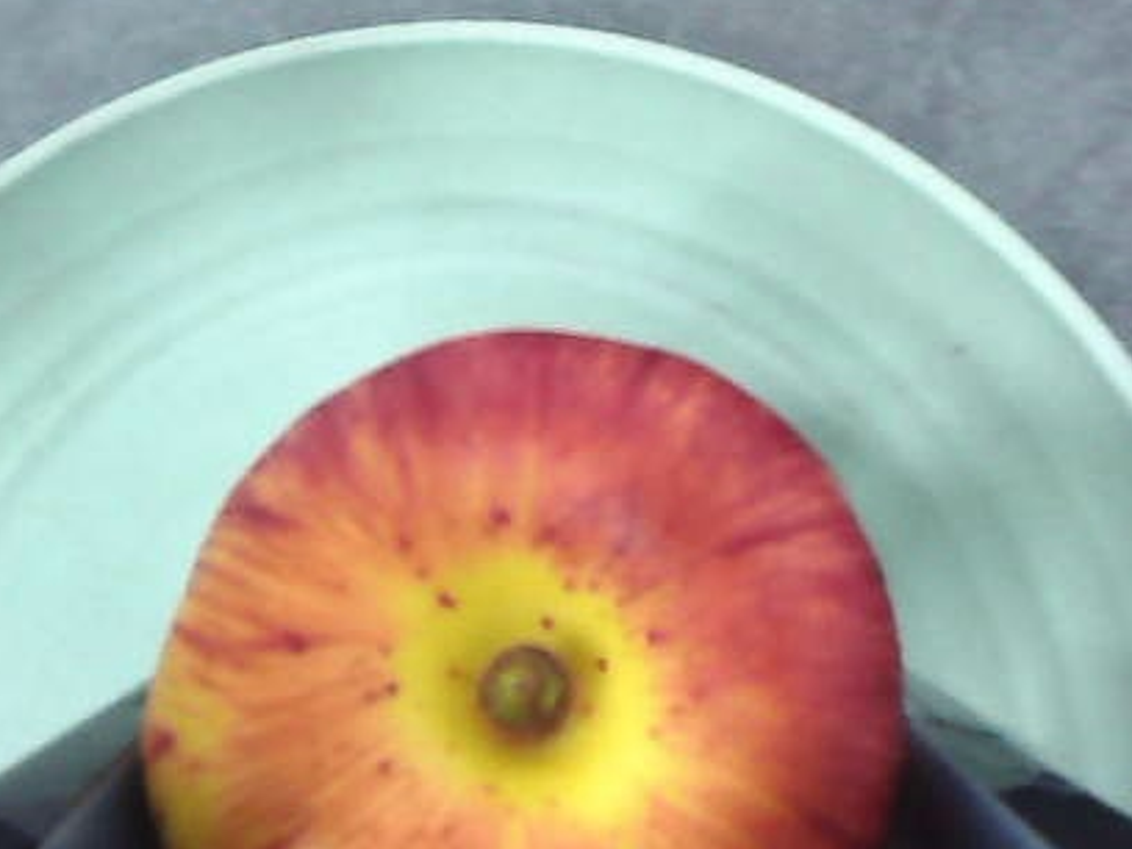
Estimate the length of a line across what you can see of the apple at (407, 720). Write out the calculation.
Real span ≈ 6.2 cm
Opposite edges: (142, 748), (901, 669)
Apparent span = √((901 − 142)² + (748 − 669)²) = 763 px
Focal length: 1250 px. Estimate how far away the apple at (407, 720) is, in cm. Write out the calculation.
Depth = focal length × real span / apparent span = 1250 × 6.2 / 763 = 10.2 cm
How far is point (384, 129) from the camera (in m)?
0.185
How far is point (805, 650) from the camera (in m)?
0.098
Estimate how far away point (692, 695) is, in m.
0.096
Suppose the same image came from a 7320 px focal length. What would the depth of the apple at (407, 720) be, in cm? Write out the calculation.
Depth = focal length × real span / apparent span = 7320 × 6.2 / 763 = 59.5 cm
